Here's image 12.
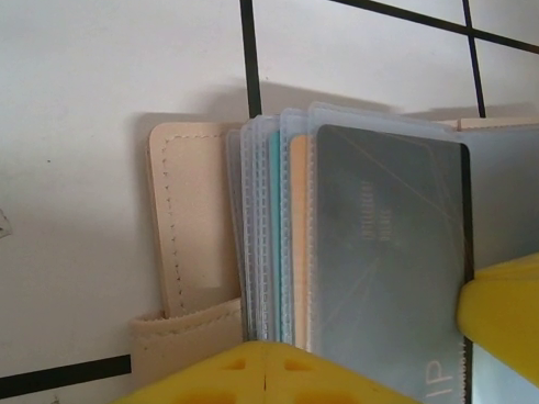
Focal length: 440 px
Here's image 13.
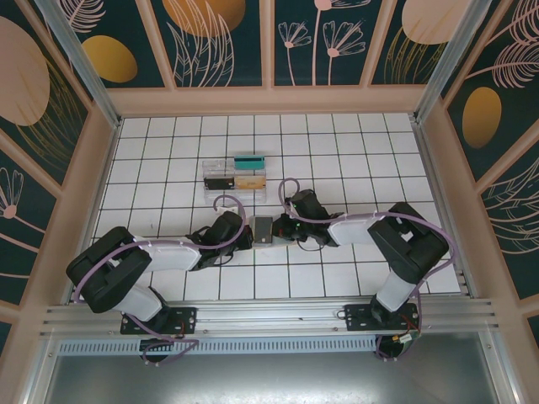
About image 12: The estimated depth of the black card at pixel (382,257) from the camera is 11 cm.
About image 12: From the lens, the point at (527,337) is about 10 cm away.
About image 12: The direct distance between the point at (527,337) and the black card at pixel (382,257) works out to 4 cm.
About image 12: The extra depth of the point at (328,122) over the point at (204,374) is 3 cm.
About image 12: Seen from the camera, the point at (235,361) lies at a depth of 8 cm.
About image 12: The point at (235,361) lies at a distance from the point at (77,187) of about 5 cm.
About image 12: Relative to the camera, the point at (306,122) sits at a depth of 10 cm.
